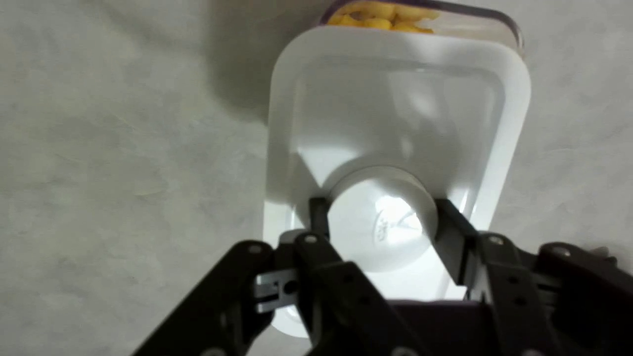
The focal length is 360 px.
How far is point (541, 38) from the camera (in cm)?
31.6
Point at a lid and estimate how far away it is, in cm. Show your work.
Location: (398, 104)
Opposite edges: (268, 148), (504, 177)
Span in pixels = √((504 - 268)² + (177 - 148)²) = 238 px
Real span ≈ 11.9 cm
Distance from the camera = focal length × real span / span in pixels = 360 × 11.9 / 238 = 18.0 cm
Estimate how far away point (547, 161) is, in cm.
36.5
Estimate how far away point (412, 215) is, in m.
0.17
